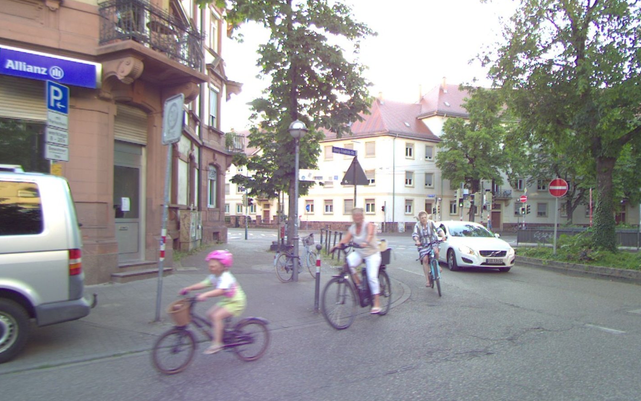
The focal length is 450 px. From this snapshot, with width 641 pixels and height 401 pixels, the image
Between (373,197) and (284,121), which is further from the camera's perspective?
(373,197)

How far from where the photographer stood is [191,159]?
64.0 ft

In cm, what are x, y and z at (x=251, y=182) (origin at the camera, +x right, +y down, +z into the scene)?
(-275, -68, 1780)

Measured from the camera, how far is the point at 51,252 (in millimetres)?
4852

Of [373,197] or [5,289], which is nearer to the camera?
[5,289]

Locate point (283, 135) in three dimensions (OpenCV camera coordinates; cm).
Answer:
(-100, -171, 1225)

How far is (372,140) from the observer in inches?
1909

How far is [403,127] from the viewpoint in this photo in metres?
50.1

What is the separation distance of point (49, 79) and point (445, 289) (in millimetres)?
7853

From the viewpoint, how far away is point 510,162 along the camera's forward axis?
45064mm

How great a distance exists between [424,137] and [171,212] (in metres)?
40.1

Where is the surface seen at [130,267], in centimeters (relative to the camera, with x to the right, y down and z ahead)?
(-417, 142, 973)

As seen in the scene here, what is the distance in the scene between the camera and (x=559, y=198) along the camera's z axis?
55.8m

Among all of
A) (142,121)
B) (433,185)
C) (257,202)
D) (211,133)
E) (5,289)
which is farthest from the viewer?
(257,202)

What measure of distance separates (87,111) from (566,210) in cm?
5481

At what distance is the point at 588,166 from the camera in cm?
1561

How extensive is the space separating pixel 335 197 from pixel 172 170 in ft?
116

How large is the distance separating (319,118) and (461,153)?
135ft

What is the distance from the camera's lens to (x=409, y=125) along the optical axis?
5136 centimetres

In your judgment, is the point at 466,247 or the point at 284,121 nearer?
the point at 284,121

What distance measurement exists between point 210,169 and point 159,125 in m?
16.0

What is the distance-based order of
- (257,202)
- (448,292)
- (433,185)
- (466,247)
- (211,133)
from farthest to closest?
(257,202)
(433,185)
(211,133)
(466,247)
(448,292)

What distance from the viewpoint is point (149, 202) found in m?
10.6
